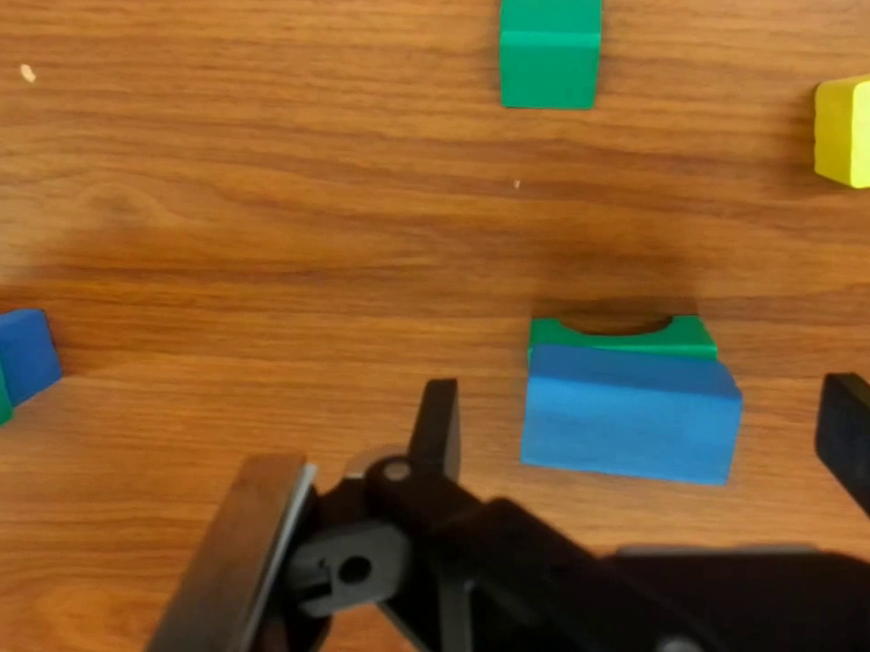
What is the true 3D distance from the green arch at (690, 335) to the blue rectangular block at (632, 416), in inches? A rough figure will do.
About 2 inches
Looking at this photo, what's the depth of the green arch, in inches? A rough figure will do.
About 9 inches
